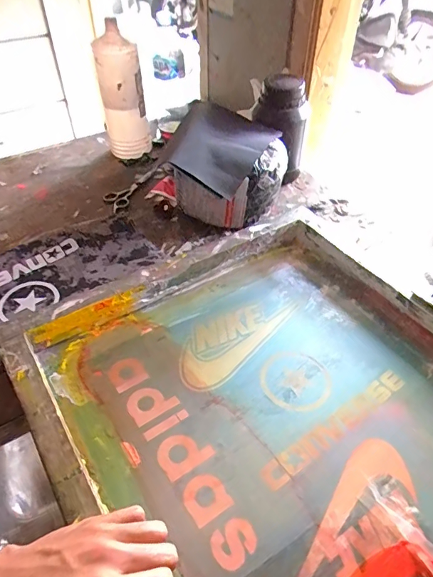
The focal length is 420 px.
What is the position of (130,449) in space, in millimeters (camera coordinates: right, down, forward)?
(-84, 158, 409)

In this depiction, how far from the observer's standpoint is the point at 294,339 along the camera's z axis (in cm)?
51.0

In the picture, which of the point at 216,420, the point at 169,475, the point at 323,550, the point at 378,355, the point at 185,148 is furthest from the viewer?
the point at 185,148

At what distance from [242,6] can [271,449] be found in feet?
2.603

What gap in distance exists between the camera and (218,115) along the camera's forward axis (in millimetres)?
688

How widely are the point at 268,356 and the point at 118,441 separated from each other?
0.623 feet

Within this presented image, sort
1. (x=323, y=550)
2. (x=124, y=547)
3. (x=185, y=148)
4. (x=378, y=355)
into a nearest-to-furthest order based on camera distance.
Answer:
(x=124, y=547)
(x=323, y=550)
(x=378, y=355)
(x=185, y=148)

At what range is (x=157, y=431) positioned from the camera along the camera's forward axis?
0.424 meters

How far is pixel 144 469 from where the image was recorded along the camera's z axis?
395 mm

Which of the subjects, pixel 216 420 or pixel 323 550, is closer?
pixel 323 550

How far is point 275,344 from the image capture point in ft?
1.658

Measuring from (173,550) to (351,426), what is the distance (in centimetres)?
22.0

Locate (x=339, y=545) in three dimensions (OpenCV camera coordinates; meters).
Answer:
(0.104, 0.217, 0.353)

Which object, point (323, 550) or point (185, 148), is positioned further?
point (185, 148)

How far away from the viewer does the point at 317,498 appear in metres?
0.381

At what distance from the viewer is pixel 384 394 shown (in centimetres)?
45.9

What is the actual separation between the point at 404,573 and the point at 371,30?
2.753m

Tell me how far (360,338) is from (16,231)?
54.7 centimetres

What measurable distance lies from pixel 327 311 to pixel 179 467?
10.67 inches

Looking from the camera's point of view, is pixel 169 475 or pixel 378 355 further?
pixel 378 355

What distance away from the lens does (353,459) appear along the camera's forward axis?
15.97 inches

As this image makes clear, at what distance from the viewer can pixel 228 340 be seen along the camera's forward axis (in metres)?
0.512

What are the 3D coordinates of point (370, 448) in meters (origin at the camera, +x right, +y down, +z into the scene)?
(0.152, 0.158, 0.413)
